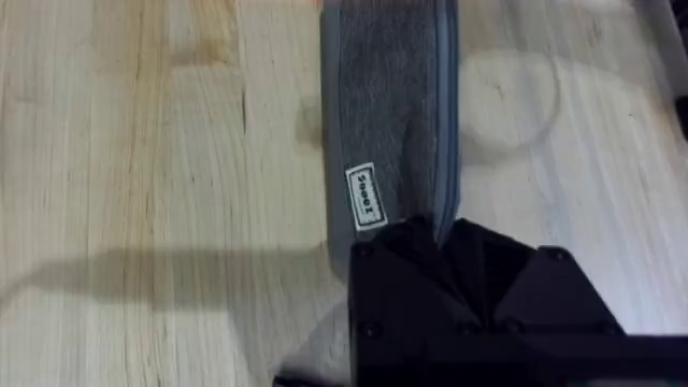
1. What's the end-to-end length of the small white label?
Approximately 4 centimetres.
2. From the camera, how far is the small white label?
Approximately 23 centimetres.
